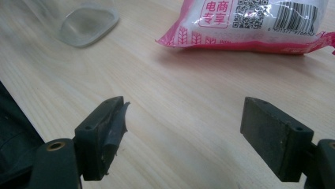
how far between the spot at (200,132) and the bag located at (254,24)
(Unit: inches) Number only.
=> 3.7
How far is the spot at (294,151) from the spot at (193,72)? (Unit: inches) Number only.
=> 4.2
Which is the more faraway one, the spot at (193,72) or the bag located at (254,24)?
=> spot at (193,72)
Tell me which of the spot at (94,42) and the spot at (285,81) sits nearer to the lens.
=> spot at (285,81)
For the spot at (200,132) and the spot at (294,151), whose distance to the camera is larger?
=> spot at (200,132)
